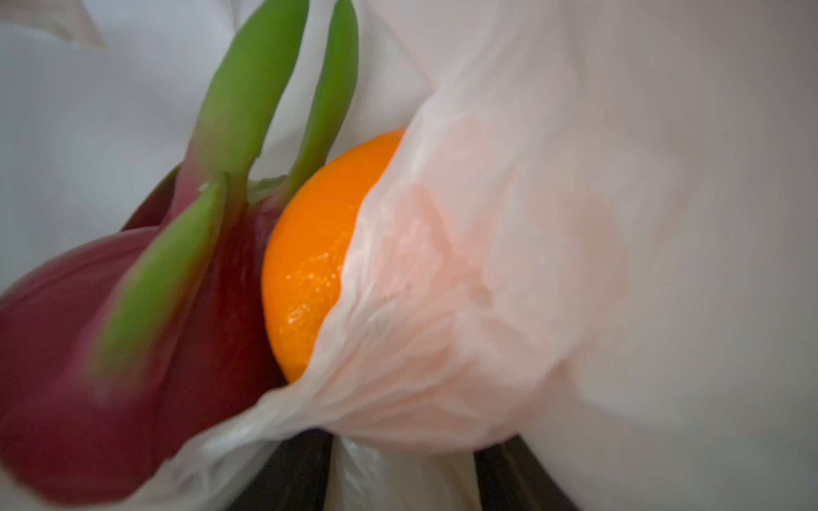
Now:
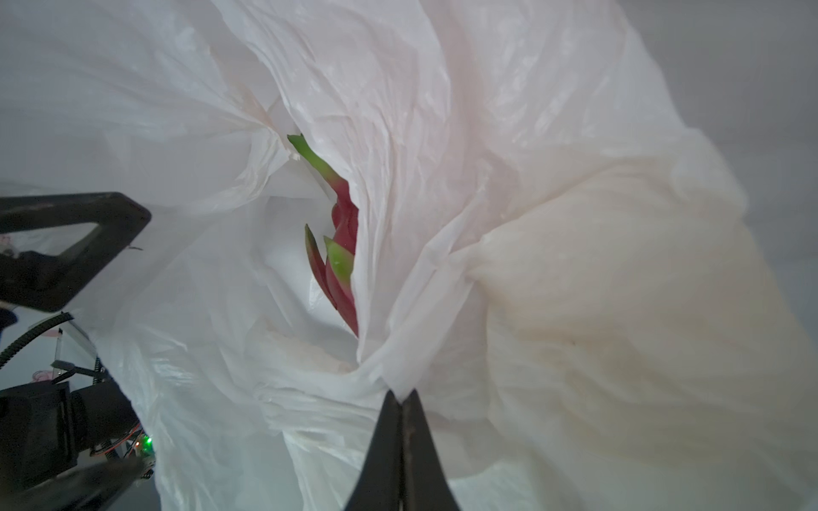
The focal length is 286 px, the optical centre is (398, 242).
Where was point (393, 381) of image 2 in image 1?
moved
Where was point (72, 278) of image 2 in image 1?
moved
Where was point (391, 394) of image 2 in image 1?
moved
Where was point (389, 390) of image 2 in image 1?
moved
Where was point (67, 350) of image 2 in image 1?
out of view
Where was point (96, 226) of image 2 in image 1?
out of view
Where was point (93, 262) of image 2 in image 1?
out of view
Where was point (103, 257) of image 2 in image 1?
out of view
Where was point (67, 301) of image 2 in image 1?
moved
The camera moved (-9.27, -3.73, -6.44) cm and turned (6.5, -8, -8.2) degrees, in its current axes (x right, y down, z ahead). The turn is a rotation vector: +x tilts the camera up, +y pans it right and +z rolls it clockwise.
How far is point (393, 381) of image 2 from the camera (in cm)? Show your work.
Match in image 1: it moved, so can't triangulate
Estimated depth ≈ 9.4 cm
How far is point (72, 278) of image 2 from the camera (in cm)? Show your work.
Match in image 1: it moved, so can't triangulate
Estimated depth ≈ 11.9 cm
